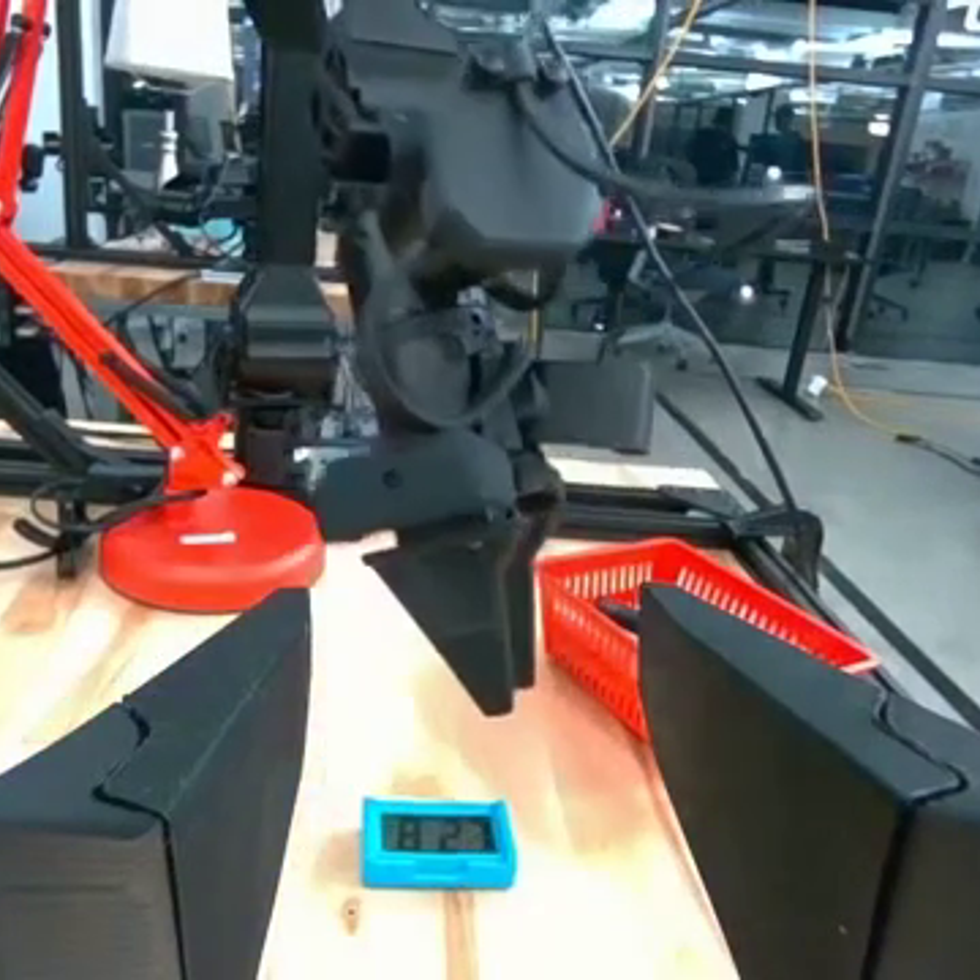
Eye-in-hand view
Counting only the direction the gripper points, the red tray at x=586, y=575 is ahead of the jaw tips by 37.3 cm.
Compared with the fingertips, the red tray sits off to the side by 9.3 cm to the right.
